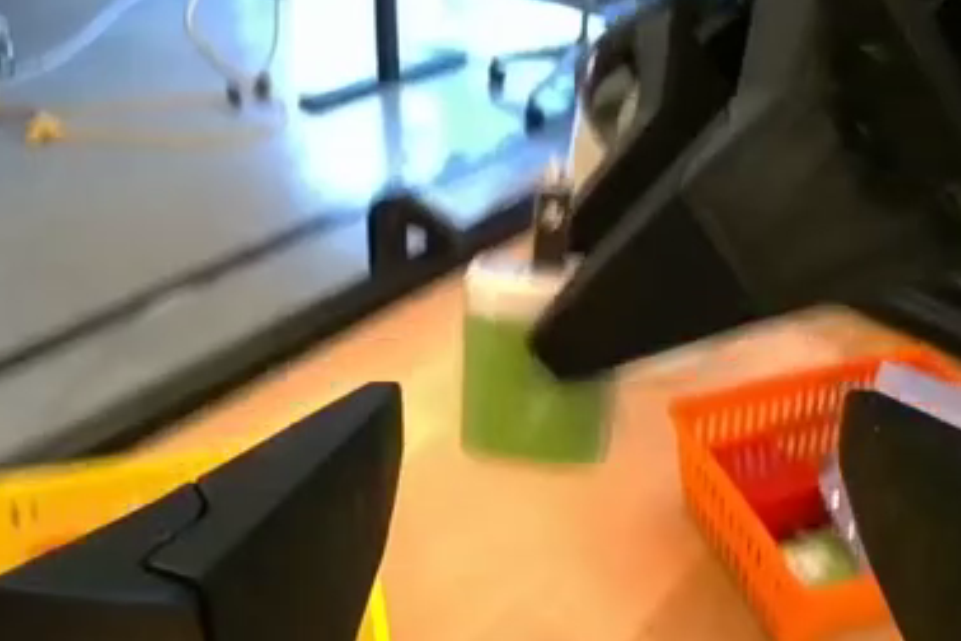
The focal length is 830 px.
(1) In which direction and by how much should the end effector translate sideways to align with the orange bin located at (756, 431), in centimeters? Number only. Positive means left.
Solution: -9.3
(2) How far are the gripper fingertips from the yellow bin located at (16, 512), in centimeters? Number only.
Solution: 30.1
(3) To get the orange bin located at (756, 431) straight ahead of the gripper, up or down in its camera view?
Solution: down
